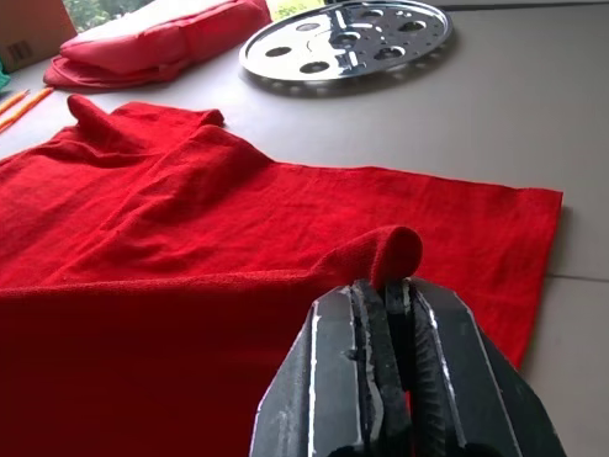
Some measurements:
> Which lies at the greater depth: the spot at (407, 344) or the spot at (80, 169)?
spot at (80, 169)
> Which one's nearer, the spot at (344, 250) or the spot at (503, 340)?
spot at (344, 250)
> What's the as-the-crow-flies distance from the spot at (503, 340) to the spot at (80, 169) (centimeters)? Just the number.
30.6
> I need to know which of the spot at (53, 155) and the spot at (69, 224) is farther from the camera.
spot at (53, 155)
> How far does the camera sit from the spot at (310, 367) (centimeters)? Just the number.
6.6
